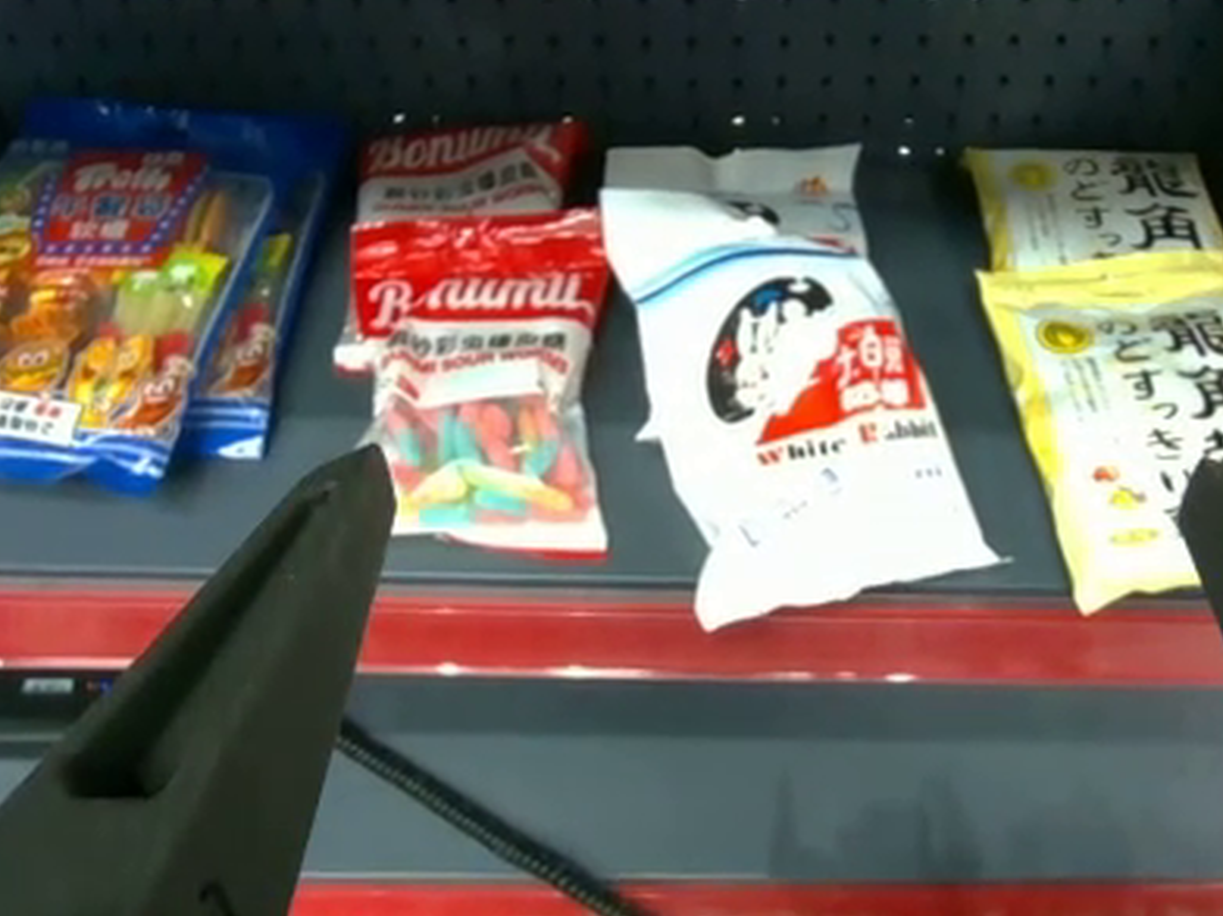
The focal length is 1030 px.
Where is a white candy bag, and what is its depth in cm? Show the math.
Location: (802, 376)
Edges: (754, 217), (848, 596)
Size in pixels = √((848 − 754)² + (596 − 217)²) = 390 px
Physical size ≈ 17.7 cm
Depth = focal length × physical size ÷ size in pixels = 1030 × 17.7 ÷ 390 = 46.7 cm
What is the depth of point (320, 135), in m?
0.564
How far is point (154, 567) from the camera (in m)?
0.446
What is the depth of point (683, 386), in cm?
45.7
